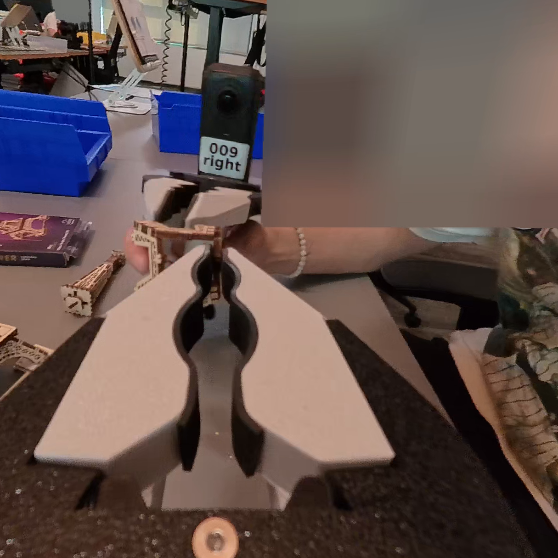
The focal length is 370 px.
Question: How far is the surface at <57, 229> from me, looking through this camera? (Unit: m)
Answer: The depth is 0.382 m.

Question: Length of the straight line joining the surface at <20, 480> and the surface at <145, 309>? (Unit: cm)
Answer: That's roughly 4.8 cm.

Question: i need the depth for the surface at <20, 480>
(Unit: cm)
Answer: Around 5.4 cm.

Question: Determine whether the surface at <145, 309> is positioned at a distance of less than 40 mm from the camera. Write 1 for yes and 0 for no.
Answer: 0

